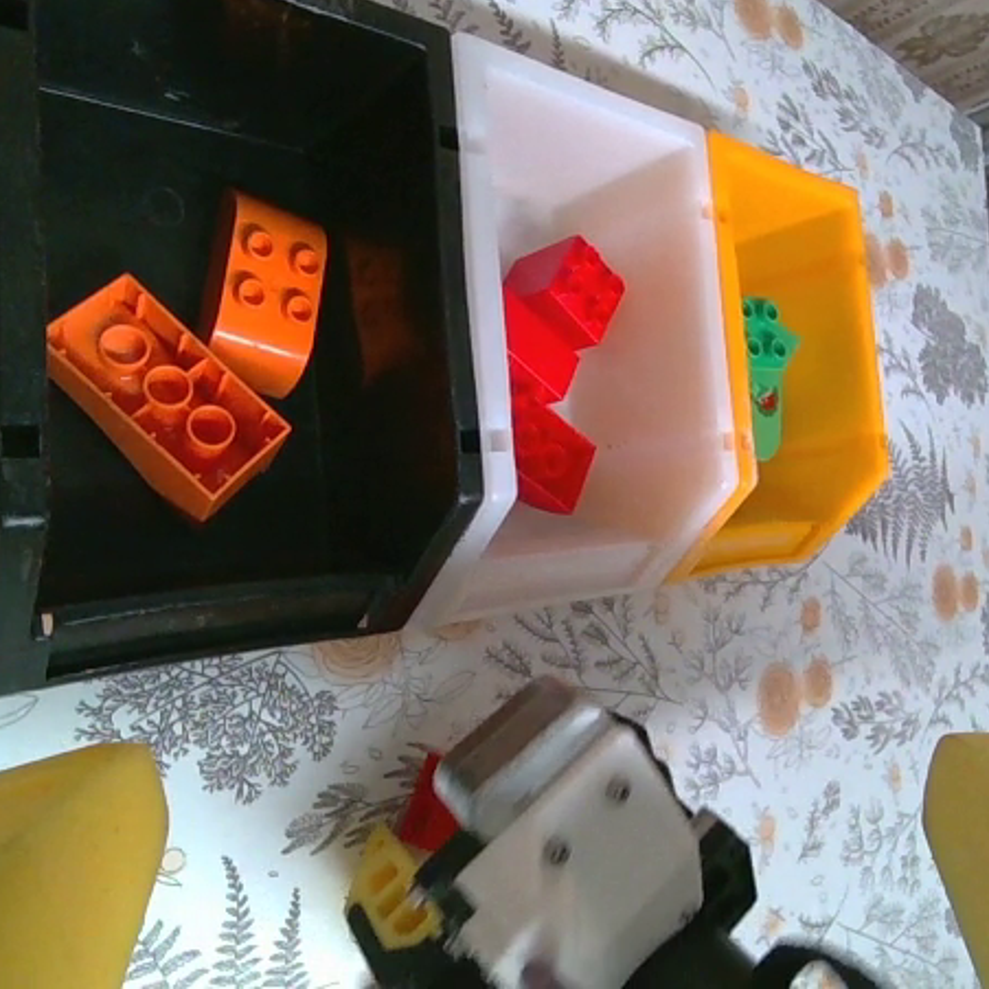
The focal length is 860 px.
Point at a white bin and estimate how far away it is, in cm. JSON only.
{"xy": [564, 156], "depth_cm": 32.3}
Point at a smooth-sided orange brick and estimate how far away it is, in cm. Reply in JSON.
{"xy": [268, 253], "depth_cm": 26.5}
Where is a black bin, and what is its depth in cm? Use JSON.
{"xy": [137, 80], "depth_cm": 24.7}
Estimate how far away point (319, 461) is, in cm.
29.3
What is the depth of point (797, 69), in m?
0.540
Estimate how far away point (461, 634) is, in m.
0.329
